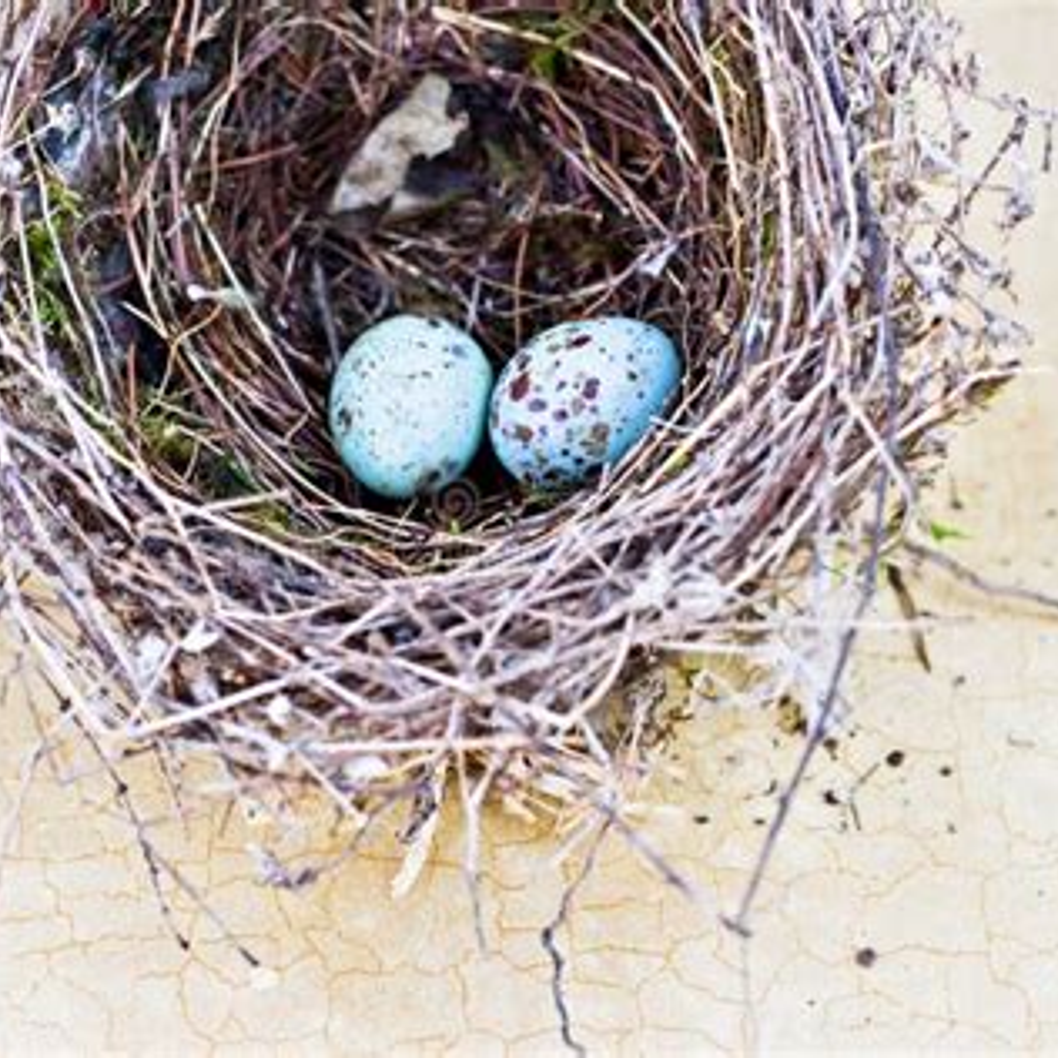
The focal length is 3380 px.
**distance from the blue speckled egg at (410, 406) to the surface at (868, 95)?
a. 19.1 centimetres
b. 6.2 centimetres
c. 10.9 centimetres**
b. 6.2 centimetres

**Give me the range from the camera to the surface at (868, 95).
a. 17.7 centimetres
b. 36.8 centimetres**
b. 36.8 centimetres

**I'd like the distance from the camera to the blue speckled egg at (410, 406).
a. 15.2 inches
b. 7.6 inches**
a. 15.2 inches

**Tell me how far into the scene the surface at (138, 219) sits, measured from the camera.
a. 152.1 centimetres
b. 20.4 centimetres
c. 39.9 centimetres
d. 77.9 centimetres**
c. 39.9 centimetres

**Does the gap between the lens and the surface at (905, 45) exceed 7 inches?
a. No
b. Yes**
b. Yes

